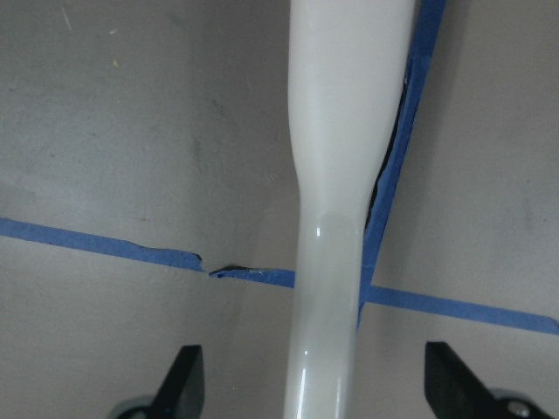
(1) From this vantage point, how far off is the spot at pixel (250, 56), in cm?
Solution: 18.0 centimeters.
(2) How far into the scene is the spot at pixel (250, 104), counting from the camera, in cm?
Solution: 18.6 centimeters.
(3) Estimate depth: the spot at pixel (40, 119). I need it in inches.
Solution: 7.6 inches.
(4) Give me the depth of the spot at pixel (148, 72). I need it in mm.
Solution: 184 millimeters.
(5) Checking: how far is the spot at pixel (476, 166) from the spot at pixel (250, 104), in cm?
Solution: 11.0 centimeters.
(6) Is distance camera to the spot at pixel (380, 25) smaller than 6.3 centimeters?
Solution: No.
